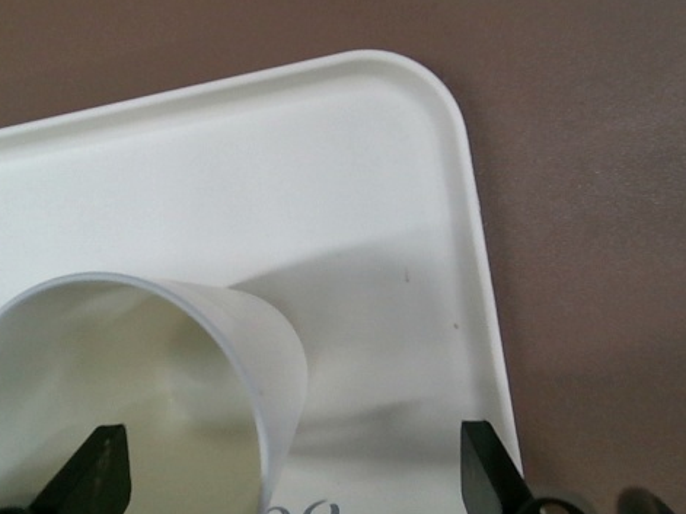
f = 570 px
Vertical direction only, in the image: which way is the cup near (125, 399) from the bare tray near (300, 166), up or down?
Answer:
down
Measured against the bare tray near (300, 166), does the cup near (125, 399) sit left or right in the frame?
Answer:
left
